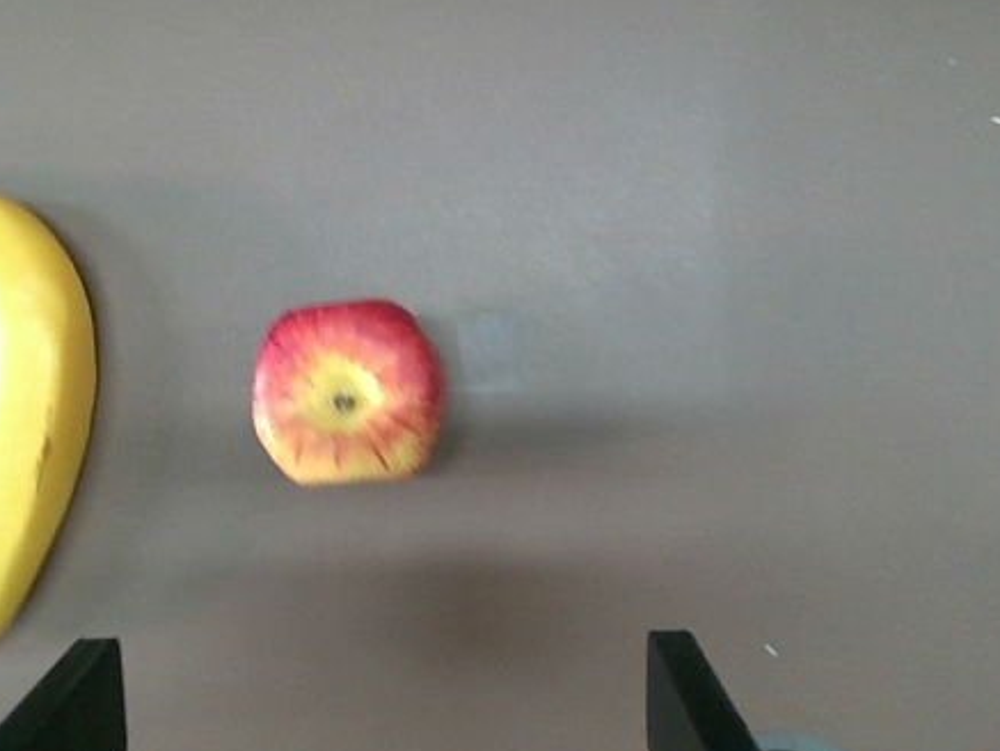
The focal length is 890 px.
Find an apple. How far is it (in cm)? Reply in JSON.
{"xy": [351, 372], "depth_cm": 30.7}
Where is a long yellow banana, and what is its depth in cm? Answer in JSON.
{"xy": [19, 280], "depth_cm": 33.3}
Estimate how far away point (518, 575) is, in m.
0.353
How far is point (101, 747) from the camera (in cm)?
14.1
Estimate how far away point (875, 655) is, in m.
0.346
